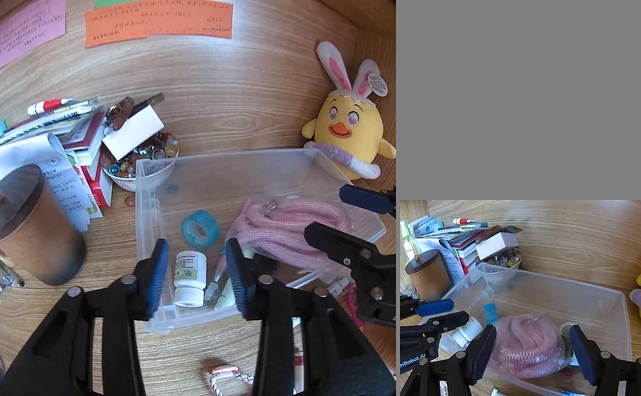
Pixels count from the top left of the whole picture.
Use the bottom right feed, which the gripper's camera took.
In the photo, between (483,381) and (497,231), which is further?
(497,231)

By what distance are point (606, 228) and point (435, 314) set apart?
1.112 ft

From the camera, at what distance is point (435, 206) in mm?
315

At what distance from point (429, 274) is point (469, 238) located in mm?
114

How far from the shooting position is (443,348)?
19.8 cm

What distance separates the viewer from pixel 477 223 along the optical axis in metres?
0.278

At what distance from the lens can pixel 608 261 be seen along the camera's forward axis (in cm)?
24.9

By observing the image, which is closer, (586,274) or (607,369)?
(607,369)

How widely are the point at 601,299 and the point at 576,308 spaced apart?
0.161 feet

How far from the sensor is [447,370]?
0.067 meters

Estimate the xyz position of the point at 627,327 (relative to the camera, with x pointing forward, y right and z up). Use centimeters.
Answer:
(12.1, 12.4, -3.6)

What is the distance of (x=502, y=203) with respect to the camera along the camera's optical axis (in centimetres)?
25.8

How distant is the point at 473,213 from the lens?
299 millimetres

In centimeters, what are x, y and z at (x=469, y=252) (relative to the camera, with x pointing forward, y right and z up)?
(27.4, -11.4, 9.9)

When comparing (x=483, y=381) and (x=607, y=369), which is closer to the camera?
(x=607, y=369)

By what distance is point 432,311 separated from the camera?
15.6 centimetres

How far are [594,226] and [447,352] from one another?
1.197 ft
